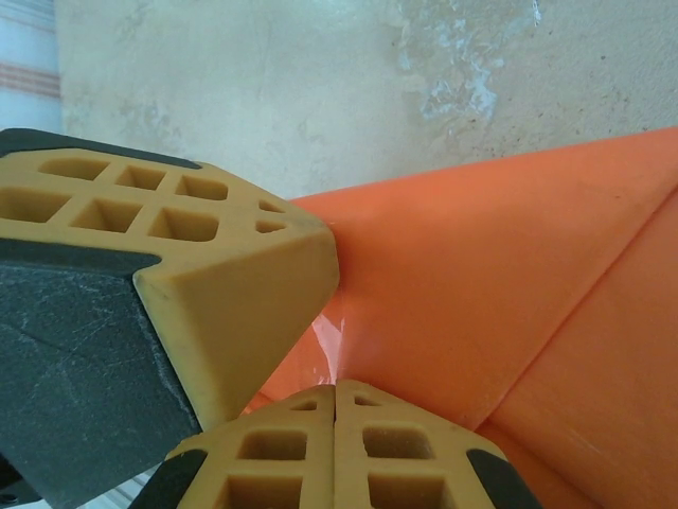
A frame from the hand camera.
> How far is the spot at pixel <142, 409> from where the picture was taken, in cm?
Maybe 6.4 centimetres.
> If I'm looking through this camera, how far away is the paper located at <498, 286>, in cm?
It's 7.0 centimetres away.
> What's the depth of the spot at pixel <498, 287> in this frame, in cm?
Roughly 7.0 centimetres from the viewpoint.
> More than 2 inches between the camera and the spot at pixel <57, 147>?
yes
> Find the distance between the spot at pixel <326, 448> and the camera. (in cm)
It's 6.6 centimetres away.
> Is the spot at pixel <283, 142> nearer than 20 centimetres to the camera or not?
no
